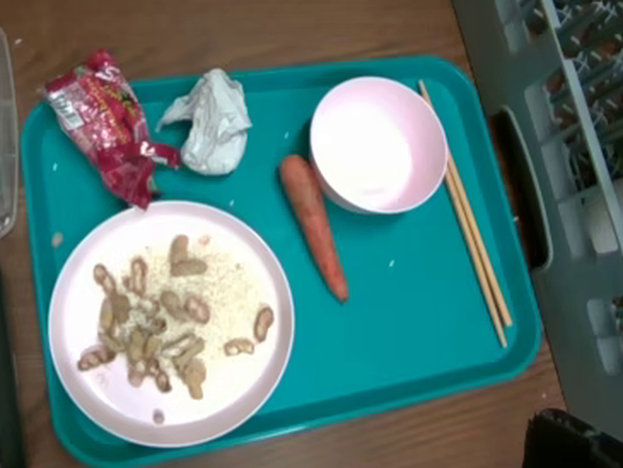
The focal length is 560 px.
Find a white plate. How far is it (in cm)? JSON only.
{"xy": [118, 405], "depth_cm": 42.0}
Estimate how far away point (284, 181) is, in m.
0.47
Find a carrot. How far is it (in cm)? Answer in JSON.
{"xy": [297, 173], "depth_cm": 46.0}
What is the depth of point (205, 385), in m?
0.43
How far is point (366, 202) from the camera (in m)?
0.48
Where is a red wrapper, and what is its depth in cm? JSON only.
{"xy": [87, 94], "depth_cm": 43.8}
